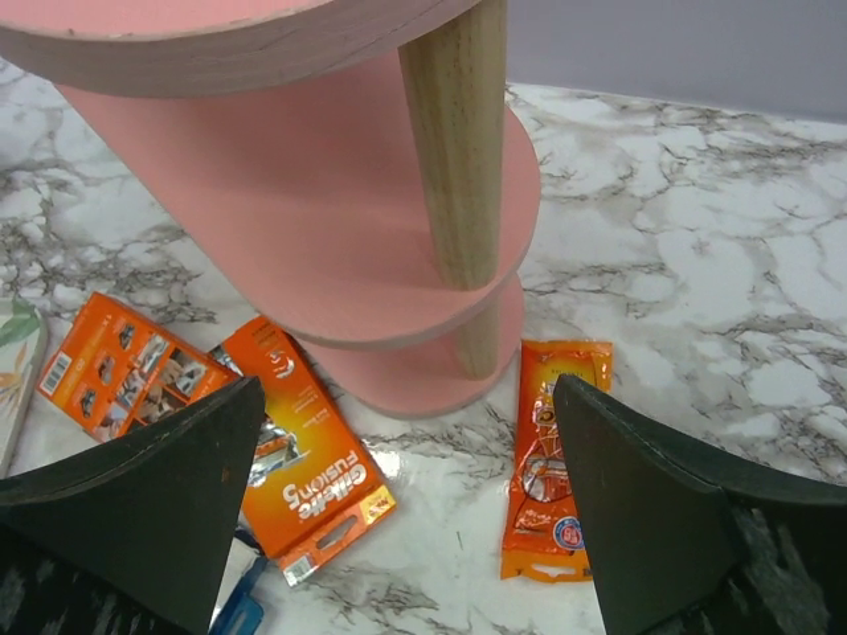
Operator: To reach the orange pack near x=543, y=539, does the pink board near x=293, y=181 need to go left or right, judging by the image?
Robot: right
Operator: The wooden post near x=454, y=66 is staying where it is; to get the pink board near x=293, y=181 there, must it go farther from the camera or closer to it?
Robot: closer
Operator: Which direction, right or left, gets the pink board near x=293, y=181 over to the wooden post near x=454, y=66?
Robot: right
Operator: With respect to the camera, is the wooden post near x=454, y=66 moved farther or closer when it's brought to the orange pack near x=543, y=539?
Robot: farther
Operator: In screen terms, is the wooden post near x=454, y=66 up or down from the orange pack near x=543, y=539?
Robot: up
